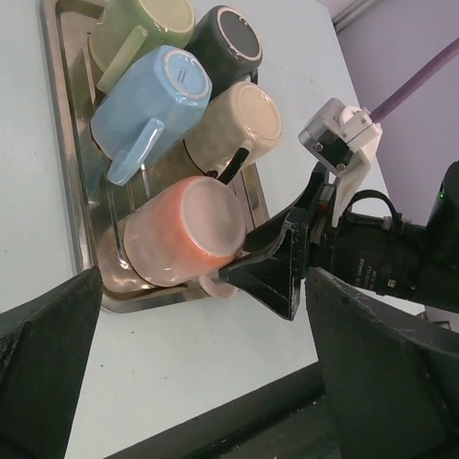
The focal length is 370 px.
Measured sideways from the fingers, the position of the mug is 14mm left.
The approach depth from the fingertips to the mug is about 103mm.
